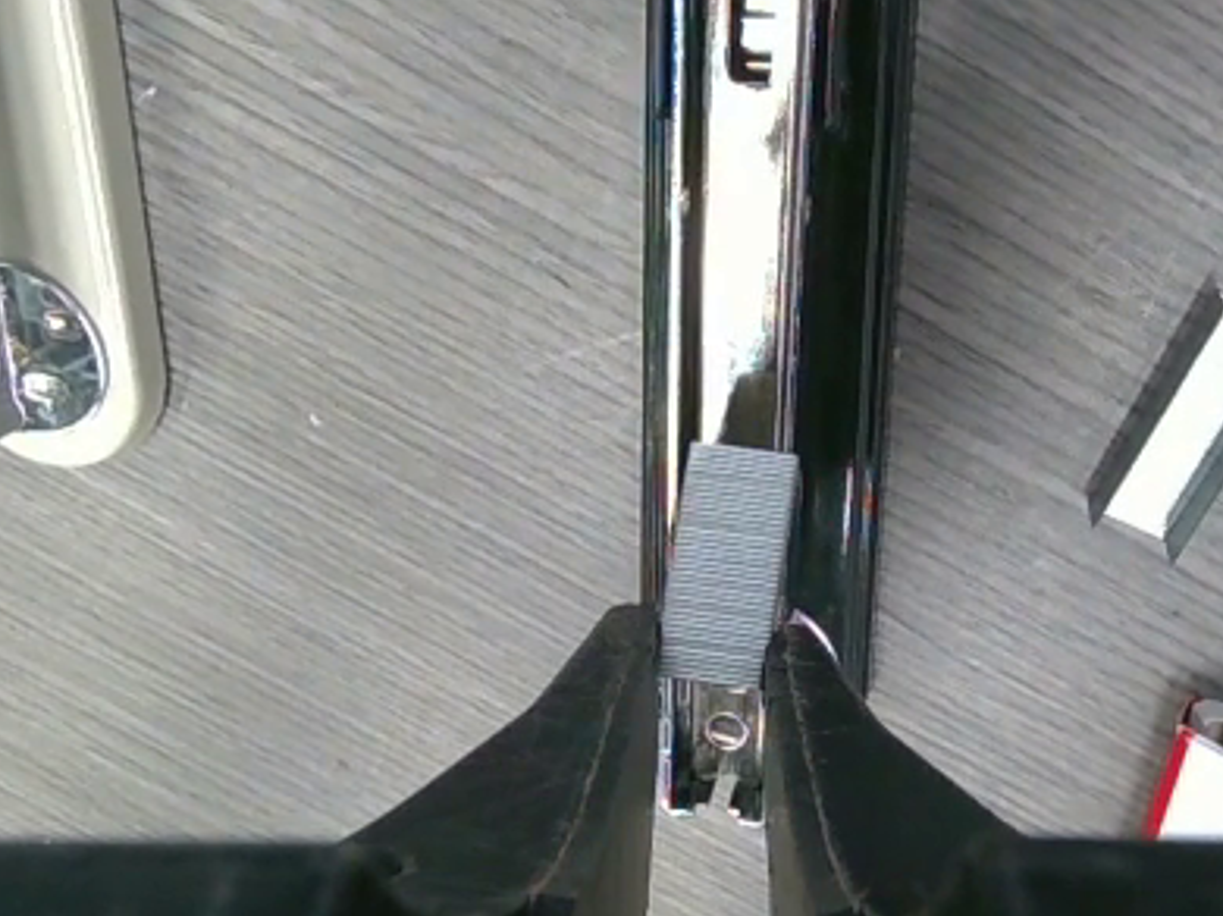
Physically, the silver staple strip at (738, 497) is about 2.6 centimetres in length.
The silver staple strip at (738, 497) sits 13.5 centimetres from the camera.
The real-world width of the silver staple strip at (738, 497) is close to 1.2 centimetres.
